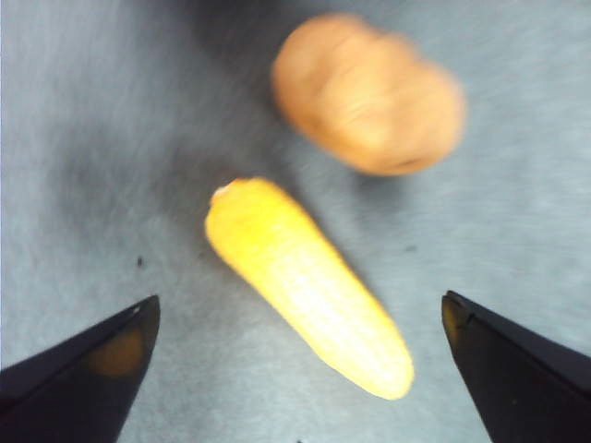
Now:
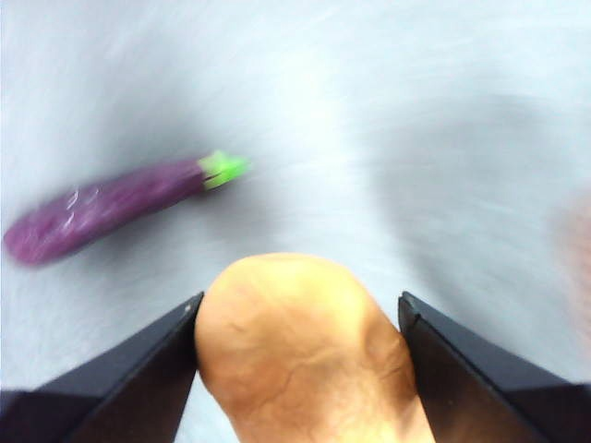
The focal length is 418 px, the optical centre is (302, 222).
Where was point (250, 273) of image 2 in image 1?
moved
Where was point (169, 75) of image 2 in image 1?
out of view
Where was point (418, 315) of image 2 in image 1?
on the gripper
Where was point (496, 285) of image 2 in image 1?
out of view
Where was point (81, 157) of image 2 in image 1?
out of view
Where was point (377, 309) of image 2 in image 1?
moved
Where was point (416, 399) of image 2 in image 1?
moved
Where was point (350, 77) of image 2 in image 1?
out of view
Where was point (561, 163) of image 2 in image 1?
out of view
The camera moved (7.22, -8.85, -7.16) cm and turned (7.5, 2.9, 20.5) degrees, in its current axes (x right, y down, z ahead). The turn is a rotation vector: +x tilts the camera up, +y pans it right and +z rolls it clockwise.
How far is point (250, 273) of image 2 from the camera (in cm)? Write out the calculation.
In image 1: it moved, so can't triangulate
Estimated depth ≈ 11.6 cm
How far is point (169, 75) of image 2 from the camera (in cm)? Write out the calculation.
In image 1: out of view, so can't triangulate
Estimated depth ≈ 36.0 cm
